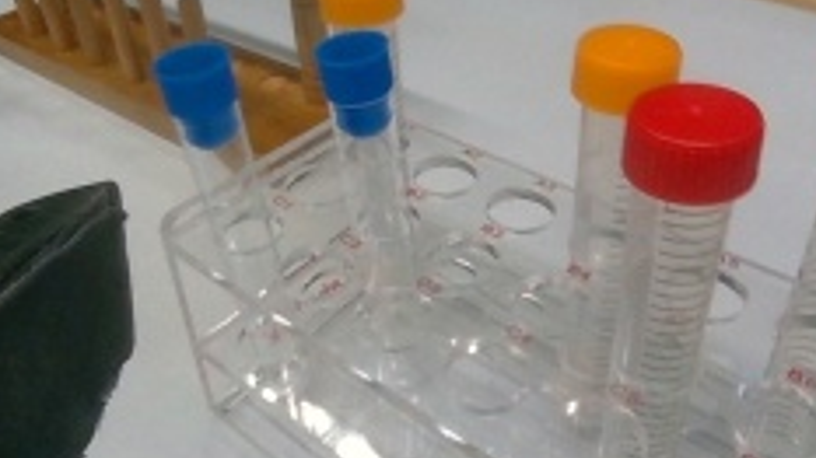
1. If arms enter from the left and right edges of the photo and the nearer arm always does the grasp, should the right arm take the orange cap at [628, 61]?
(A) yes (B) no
A
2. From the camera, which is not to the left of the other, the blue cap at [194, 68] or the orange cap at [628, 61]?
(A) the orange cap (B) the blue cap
A
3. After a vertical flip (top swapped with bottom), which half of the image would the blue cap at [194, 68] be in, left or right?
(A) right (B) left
B
